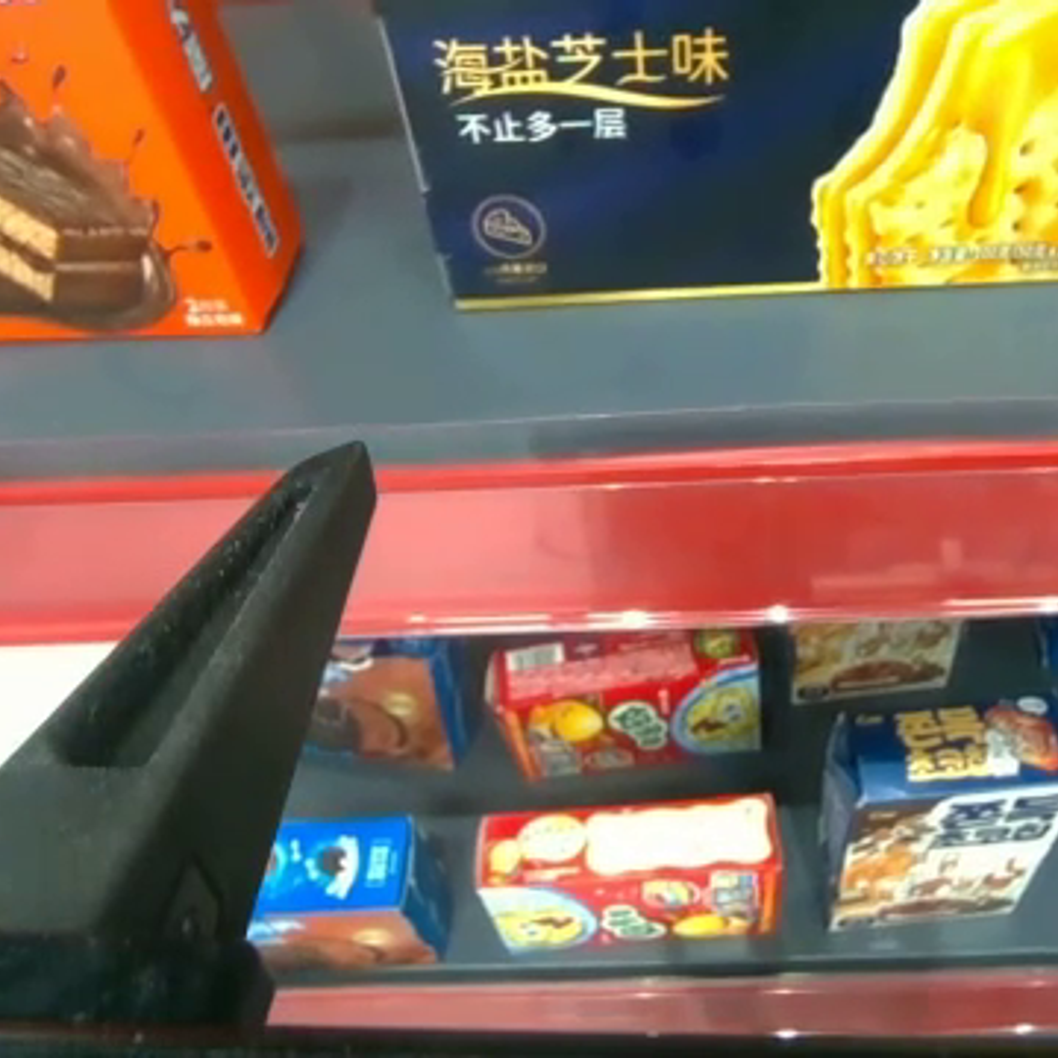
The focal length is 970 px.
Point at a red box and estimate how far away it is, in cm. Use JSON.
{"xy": [627, 871], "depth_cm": 52.1}
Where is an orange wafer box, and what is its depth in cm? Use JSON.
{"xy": [7, 180], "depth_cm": 25.1}
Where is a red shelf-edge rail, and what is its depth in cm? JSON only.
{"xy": [862, 530], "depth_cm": 24.6}
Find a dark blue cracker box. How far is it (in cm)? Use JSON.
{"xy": [354, 894], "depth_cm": 51.8}
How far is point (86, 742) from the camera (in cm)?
8.0
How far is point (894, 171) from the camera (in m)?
0.261
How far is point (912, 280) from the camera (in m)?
0.288
